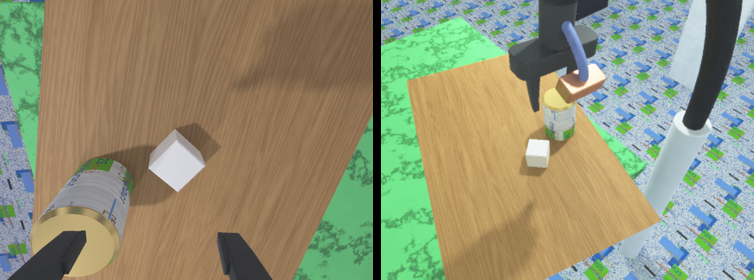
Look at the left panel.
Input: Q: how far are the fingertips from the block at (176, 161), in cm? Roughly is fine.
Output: About 15cm
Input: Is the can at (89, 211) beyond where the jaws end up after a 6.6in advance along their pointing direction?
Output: Nope
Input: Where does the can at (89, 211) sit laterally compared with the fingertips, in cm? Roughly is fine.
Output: Left 6cm
